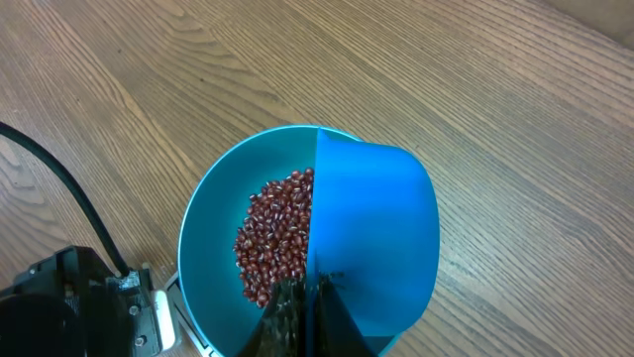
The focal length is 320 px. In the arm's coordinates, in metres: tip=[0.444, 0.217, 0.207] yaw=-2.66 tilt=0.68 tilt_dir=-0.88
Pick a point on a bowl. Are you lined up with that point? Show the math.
Bowl: at (214, 202)
Going straight down, the gripper lands at: (352, 267)
Error right in the picture ≈ -0.102 m
Error up in the picture ≈ 0.050 m
Picture right, in the arm's axes = (cos(yaw), sin(yaw)) = (cos(-2.66), sin(-2.66)) = (-0.886, -0.463)
Picture up, in the arm's axes = (-sin(yaw), cos(yaw)) = (0.463, -0.886)
Move = error right · picture right + error up · picture up = -0.102 · (-0.886, -0.463) + 0.050 · (0.463, -0.886) = (0.114, 0.003) m
Goal = tip + move = (0.444, 0.217) + (0.114, 0.003) = (0.558, 0.220) m
Length of the move = √(0.114² + 0.003²) = 0.114 m
Lined up (within 0.02 m)? 0.114 ≥ 0.02, so no
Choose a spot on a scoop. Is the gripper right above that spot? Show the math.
Scoop: at (371, 233)
Going straight down, the gripper lands at: (352, 267)
Error right in the picture ≈ 0.017 m
Error up in the picture ≈ 0.018 m
Picture right, in the arm's axes = (cos(yaw), sin(yaw)) = (cos(-2.66), sin(-2.66)) = (-0.886, -0.463)
Picture up, in the arm's axes = (-sin(yaw), cos(yaw)) = (0.463, -0.886)
Move = error right · picture right + error up · picture up = 0.017 · (-0.886, -0.463) + 0.018 · (0.463, -0.886) = (-0.007, -0.024) m
Goal = tip + move = (0.444, 0.217) + (-0.007, -0.024) = (0.437, 0.193) m
Length of the move = √((-0.007)² + (-0.024)²) = 0.025 m
Lined up (within 0.02 m)? 0.025 ≥ 0.02, so no
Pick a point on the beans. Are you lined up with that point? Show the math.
Beans: at (277, 238)
Going straight down, the gripper lands at: (352, 267)
Error right in the picture ≈ -0.055 m
Error up in the picture ≈ 0.023 m
Picture right, in the arm's axes = (cos(yaw), sin(yaw)) = (cos(-2.66), sin(-2.66)) = (-0.886, -0.463)
Picture up, in the arm's axes = (-sin(yaw), cos(yaw)) = (0.463, -0.886)
Move = error right · picture right + error up · picture up = -0.055 · (-0.886, -0.463) + 0.023 · (0.463, -0.886) = (0.059, 0.005) m
Goal = tip + move = (0.444, 0.217) + (0.059, 0.005) = (0.503, 0.222) m
Length of the move = √(0.059² + 0.005²) = 0.059 m
Lined up (within 0.02 m)? 0.059 ≥ 0.02, so no
